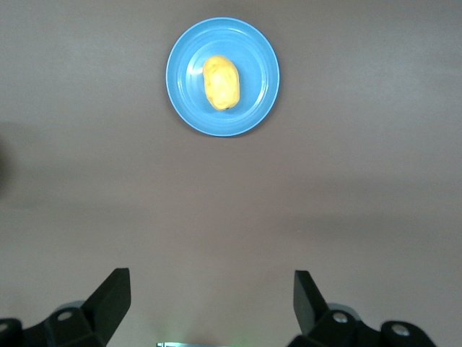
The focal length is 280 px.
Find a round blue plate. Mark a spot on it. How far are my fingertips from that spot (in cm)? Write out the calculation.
Where the fingertips would meet: pixel (214, 276), depth ≈ 16.4 cm
Round blue plate: pixel (232, 37), depth ≈ 48.8 cm
Forward = object depth − fingertip depth = 48.8 − 16.4 = 32.4 cm
Right of the fingertips ≈ 0.9 cm
Down from the fingertips ≈ -29.9 cm
Distance = √(forward² + right² + down²) = √(32.4² + 0.9² + (-29.9)²) = 44.1 cm
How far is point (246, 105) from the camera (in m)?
0.509
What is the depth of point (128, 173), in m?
0.553
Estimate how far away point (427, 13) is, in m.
0.481
